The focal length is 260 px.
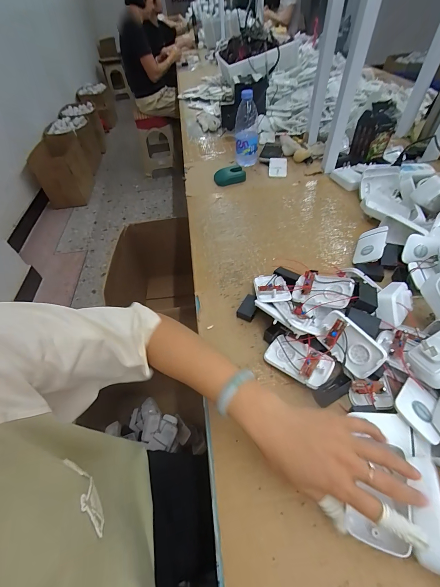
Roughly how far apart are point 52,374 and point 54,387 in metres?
0.022

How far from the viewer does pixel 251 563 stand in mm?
274

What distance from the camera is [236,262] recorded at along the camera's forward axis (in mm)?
568

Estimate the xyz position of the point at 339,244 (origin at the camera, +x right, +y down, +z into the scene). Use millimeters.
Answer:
(268, -111, 589)

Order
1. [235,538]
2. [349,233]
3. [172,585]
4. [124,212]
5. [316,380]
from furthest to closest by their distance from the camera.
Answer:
[124,212]
[349,233]
[172,585]
[316,380]
[235,538]

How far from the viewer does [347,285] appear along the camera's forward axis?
0.426 metres

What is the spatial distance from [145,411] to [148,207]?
62.37 inches

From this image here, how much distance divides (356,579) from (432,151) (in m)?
1.041

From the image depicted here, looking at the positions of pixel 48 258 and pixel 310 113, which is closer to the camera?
pixel 310 113

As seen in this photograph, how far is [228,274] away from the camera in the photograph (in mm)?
547

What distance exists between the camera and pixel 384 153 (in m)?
0.854

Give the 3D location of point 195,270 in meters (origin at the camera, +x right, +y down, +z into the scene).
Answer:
(-0.052, -0.049, 0.567)

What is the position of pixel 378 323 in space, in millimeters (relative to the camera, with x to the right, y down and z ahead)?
(240, 46, 398)

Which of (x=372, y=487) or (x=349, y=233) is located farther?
(x=349, y=233)

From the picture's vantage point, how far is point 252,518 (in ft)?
0.977

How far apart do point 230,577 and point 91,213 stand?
2.240 m

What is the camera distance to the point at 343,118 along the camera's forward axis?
2.311 ft

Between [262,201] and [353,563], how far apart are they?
695mm

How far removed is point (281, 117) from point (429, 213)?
2.413 feet

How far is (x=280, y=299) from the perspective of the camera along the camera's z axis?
43.9cm

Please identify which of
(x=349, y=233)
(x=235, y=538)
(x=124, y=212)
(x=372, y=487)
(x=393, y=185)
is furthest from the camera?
(x=124, y=212)

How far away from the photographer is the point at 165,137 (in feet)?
8.007
